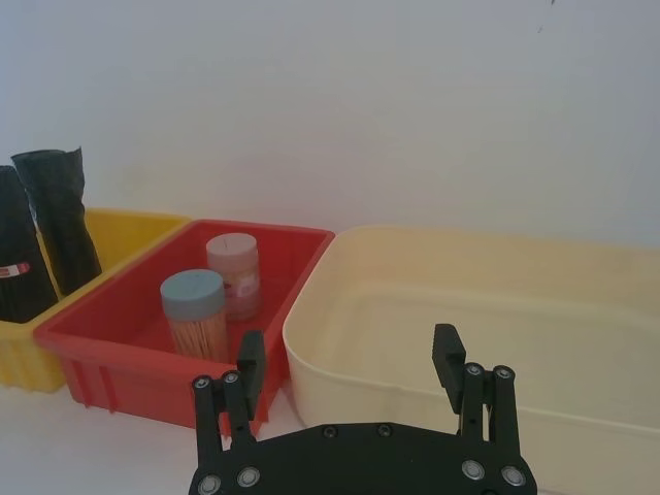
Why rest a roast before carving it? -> Resting lets the juices settle back into the meat so fewer run out when you cut it.
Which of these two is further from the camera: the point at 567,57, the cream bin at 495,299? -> The cream bin at 495,299
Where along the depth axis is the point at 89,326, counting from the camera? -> 33.8 cm
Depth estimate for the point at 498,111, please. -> 40.9 cm
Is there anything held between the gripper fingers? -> No, nothing held.
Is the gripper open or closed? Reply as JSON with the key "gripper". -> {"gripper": "open"}
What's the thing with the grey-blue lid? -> It's a clear container full of what look like toothpicks.
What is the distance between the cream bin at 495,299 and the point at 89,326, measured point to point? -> 39.5 cm
